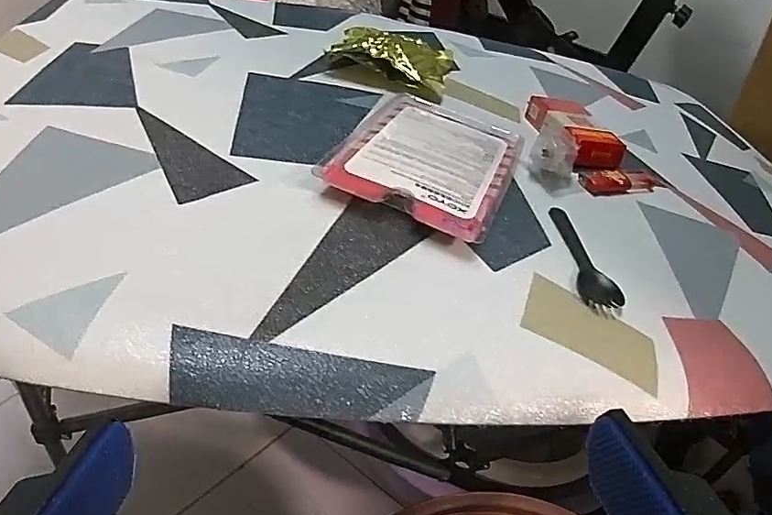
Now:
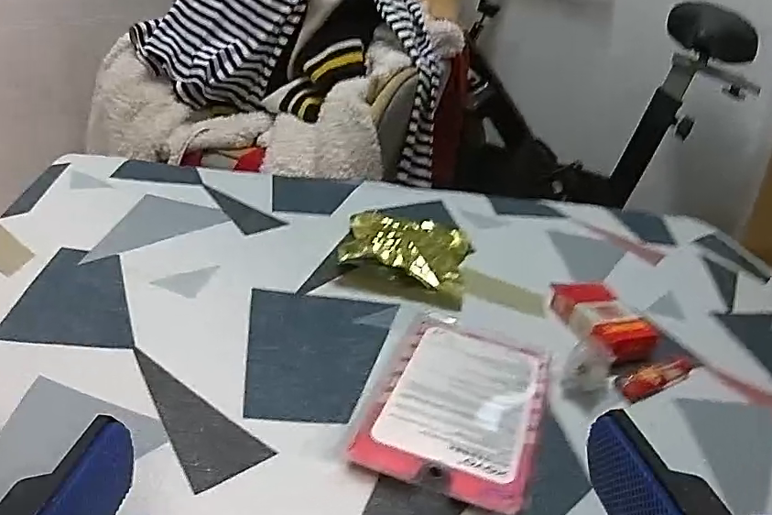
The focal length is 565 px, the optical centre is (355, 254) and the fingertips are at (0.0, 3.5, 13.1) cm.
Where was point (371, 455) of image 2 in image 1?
[343, 181]
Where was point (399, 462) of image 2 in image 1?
[368, 188]
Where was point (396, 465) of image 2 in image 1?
[365, 190]
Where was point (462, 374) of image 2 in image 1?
[435, 140]
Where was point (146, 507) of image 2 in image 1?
[131, 213]
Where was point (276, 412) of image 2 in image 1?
[260, 153]
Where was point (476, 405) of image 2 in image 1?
[445, 161]
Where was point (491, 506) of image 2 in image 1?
[450, 232]
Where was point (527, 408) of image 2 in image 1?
[491, 171]
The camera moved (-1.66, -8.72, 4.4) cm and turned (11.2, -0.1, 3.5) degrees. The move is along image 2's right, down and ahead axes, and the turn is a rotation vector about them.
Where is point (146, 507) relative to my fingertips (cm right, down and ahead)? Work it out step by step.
Match in image 1: (131, 213)
Lens distortion: too large to triangulate
Depth by eye ≈ 25.7 cm
Right of the camera ≈ -10.8 cm
Down from the camera ≈ 13.1 cm
From the fingertips = (right, down, depth) - fingertips = (-10.8, 13.1, 25.7) - (0.0, 3.5, 13.1) = (-10.8, 9.6, 12.6) cm
Between the fingers? no
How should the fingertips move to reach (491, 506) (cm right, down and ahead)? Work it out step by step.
Match in image 1: (450, 232)
Lens distortion: too large to triangulate
Depth by eye ≈ 27.3 cm
Right of the camera ≈ 7.2 cm
Down from the camera ≈ 13.4 cm
From the fingertips = (right, down, depth) - fingertips = (7.2, 13.4, 27.3) - (0.0, 3.5, 13.1) = (7.2, 9.9, 14.2) cm
Between the fingers? no
